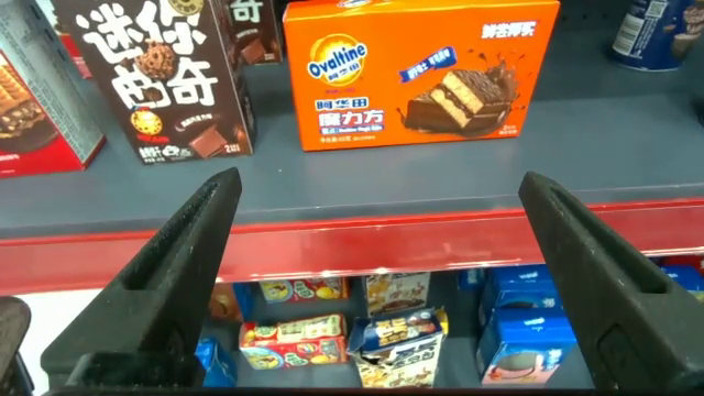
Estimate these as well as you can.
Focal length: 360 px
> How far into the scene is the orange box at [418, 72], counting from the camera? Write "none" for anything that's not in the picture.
About 24.9 centimetres
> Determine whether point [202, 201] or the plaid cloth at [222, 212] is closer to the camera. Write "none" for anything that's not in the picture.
none
